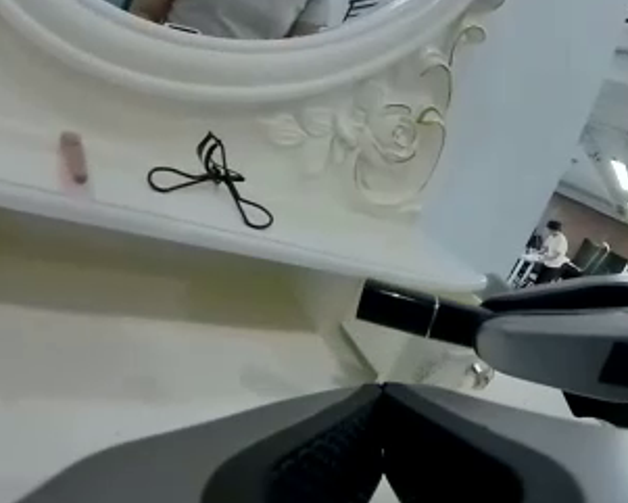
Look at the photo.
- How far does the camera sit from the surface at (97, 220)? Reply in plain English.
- Maybe 6 inches.
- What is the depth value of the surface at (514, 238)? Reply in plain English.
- It's roughly 24 inches from the lens.
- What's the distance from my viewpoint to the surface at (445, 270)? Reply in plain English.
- The depth is 11 inches.
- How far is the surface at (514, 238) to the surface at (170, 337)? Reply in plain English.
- 27 inches or so.
